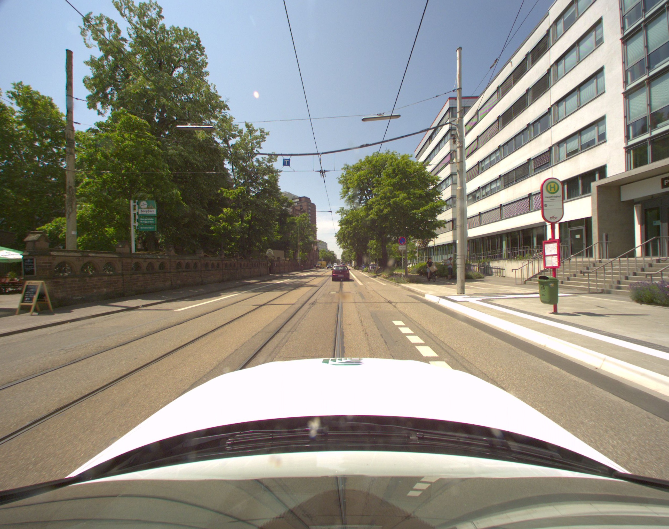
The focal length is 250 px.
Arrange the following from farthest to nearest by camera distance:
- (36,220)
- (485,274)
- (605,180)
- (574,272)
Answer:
1. (36,220)
2. (485,274)
3. (605,180)
4. (574,272)

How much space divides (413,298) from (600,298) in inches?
240

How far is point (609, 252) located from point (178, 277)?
26113 mm

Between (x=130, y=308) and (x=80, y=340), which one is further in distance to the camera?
(x=130, y=308)

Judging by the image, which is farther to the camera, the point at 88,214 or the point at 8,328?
the point at 88,214

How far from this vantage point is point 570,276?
11907mm

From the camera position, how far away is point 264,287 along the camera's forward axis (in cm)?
1770

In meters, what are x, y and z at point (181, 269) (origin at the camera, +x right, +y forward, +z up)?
(-11.11, 17.60, -0.43)

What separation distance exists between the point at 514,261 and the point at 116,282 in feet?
80.9

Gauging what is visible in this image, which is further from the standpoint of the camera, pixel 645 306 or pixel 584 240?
pixel 584 240

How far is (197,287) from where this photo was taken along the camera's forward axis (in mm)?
18472

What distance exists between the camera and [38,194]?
1009 inches

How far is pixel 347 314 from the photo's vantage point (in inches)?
299

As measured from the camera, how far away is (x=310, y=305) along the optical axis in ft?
31.2

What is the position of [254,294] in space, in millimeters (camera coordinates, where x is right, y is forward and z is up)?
(-4599, 13637, -1678)

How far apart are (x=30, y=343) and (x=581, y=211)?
27.0 m

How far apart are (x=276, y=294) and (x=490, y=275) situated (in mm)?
17759

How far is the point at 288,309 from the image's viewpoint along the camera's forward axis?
8.62m

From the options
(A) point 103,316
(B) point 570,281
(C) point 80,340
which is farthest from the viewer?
(B) point 570,281

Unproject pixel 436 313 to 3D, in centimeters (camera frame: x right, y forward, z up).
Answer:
(298, 768, -154)

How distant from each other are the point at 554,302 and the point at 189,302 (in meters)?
14.0

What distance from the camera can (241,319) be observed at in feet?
23.5

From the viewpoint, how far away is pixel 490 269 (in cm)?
2149
